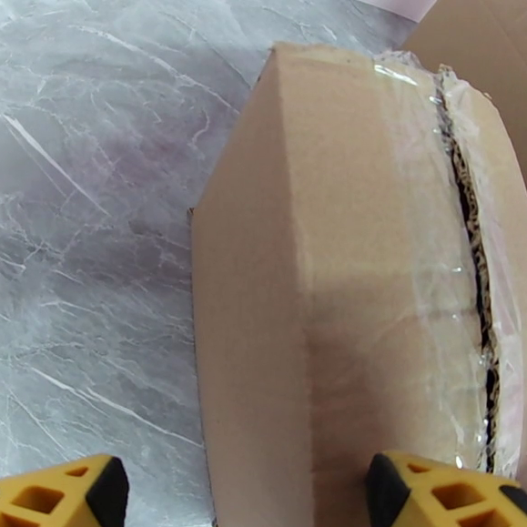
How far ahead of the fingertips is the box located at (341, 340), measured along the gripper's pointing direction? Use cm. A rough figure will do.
2 centimetres more.
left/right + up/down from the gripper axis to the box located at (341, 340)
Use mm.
The gripper should go 21 millimetres to the right and 27 millimetres up.
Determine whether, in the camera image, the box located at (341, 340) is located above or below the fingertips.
The box located at (341, 340) appears above the fingertips in the camera image.
